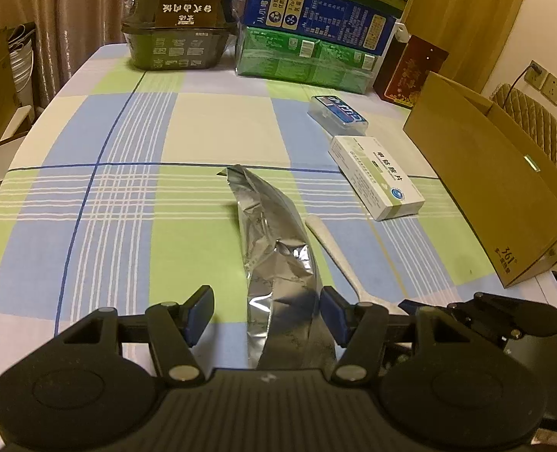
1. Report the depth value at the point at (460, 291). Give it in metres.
0.260 m
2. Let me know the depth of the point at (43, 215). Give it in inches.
7.9 in
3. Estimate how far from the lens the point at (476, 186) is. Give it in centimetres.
32.5 cm
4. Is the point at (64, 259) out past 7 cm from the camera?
yes
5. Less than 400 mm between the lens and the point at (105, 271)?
yes
